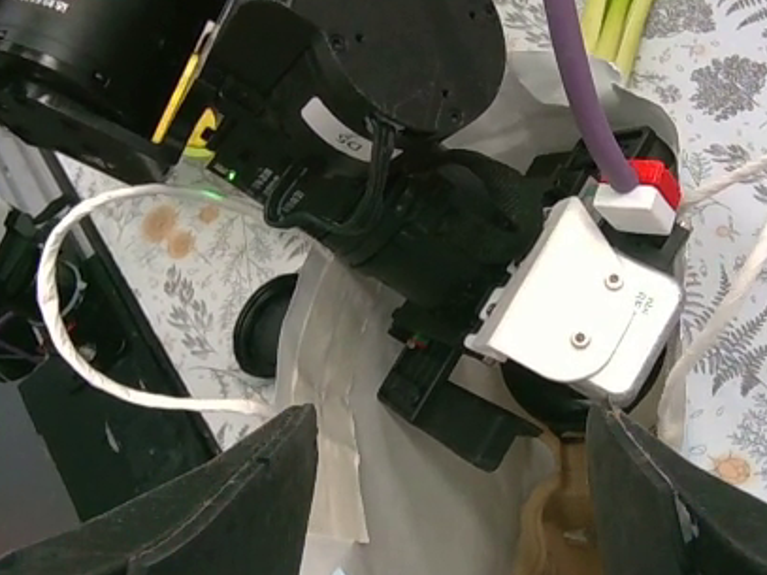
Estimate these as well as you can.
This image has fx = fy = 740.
Q: how much distance between gripper fingers and the paper bag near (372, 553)
A: 0.163 metres
